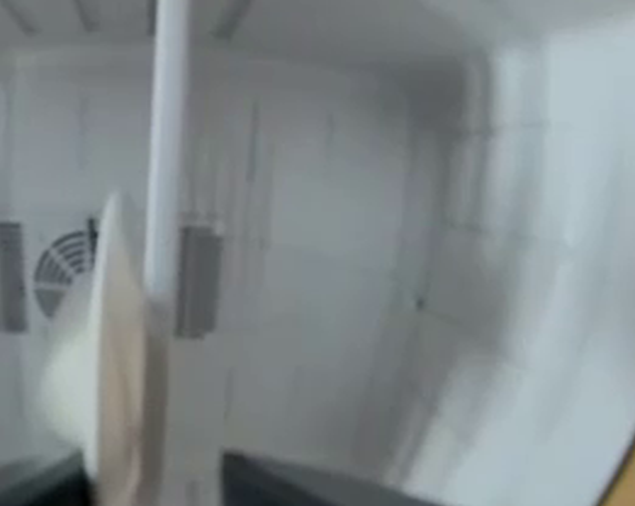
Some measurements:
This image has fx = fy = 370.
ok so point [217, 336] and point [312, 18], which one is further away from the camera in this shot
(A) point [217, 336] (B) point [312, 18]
A
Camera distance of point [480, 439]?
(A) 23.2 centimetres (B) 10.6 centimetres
A
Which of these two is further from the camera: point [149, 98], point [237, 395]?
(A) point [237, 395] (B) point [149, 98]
A
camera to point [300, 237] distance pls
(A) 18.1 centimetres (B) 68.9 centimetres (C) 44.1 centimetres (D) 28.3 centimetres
D
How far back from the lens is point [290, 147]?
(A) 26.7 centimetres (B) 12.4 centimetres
A
